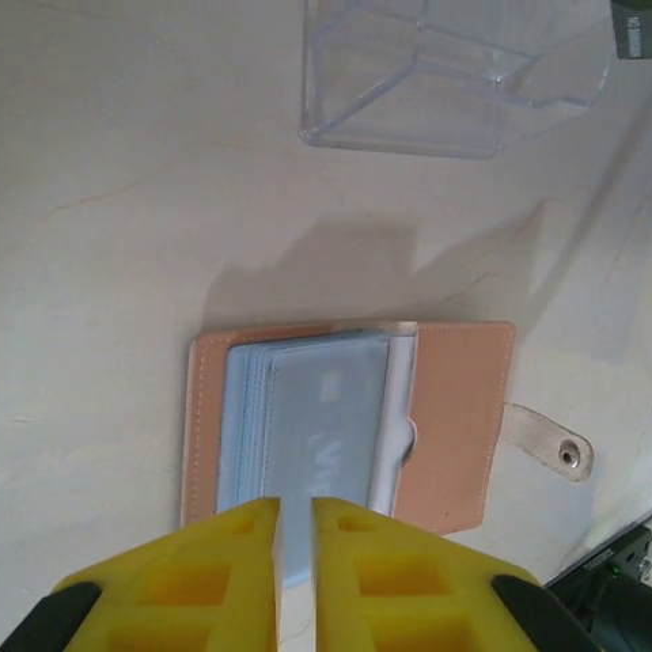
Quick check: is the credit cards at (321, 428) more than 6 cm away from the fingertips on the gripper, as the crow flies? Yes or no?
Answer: Yes
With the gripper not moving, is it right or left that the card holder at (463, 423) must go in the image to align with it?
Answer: Left
